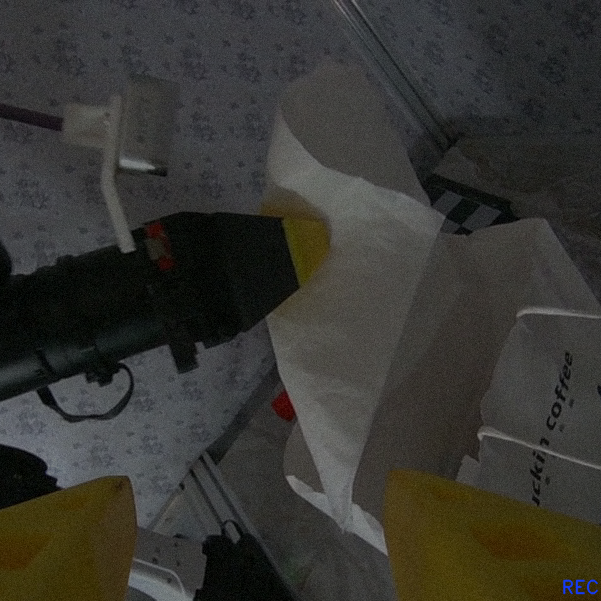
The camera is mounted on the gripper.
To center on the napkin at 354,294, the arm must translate right.
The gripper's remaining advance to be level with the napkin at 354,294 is 0.168 m.
